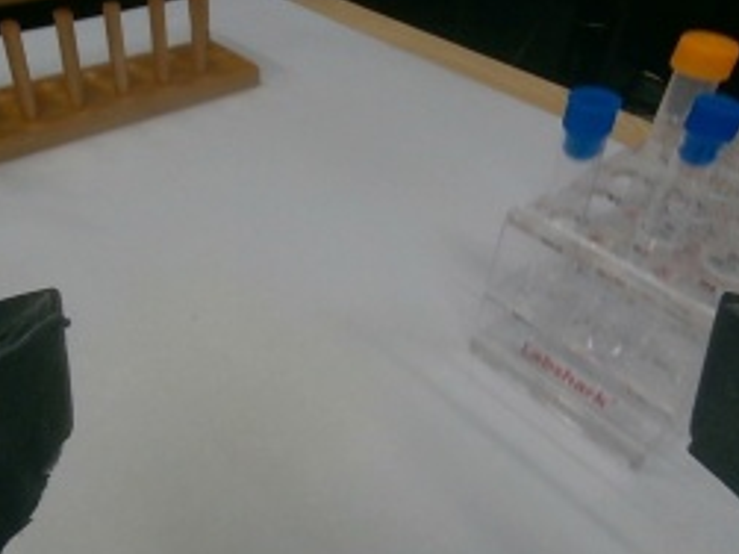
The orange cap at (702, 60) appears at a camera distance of 0.23 m.
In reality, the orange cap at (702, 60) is 0.02 m wide.
